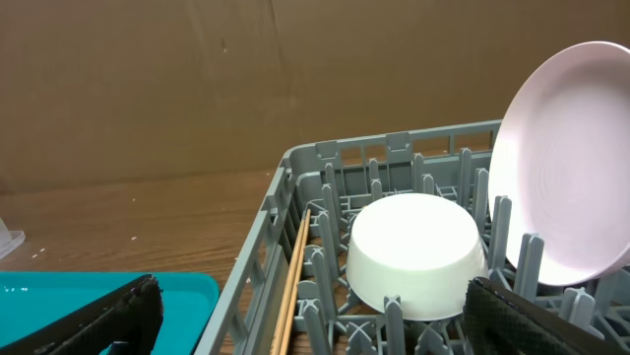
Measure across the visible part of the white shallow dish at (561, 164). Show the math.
Actual size ≈ 17.9 cm
Edges: (559, 52), (559, 285)
Apparent size = 285 − 52 = 233 px
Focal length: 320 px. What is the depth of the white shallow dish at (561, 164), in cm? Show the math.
Depth = focal length × actual size ÷ apparent size = 320 × 17.9 ÷ 233 = 24.6 cm
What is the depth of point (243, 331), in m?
0.22
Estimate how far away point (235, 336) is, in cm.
21.7
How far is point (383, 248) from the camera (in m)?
0.24
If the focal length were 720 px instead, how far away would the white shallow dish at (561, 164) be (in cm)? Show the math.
Depth = focal length × actual size ÷ apparent size = 720 × 17.9 ÷ 233 = 55.3 cm
